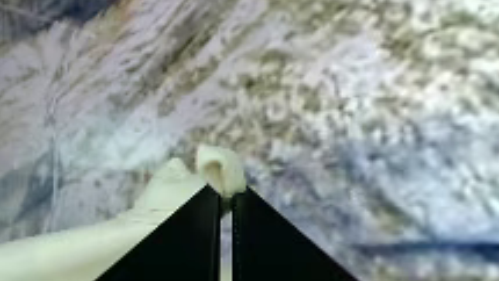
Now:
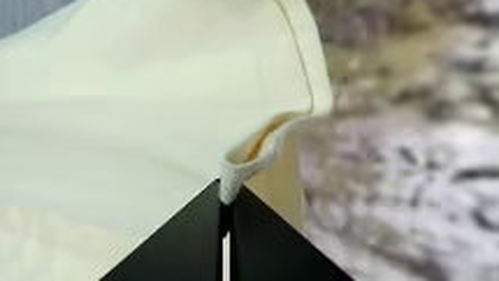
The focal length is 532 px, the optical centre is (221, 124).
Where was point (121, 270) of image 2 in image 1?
on the gripper
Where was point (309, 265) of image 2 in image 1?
on the gripper
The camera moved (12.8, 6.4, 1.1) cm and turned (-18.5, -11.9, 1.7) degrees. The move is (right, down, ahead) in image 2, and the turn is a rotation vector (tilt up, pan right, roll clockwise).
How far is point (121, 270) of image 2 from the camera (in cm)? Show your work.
Match in image 1: it moves with the camera, so can't triangulate
Depth by eye ≈ 12.8 cm
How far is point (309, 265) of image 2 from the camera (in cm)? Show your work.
Match in image 1: it moves with the camera, so can't triangulate
Depth by eye ≈ 13.2 cm
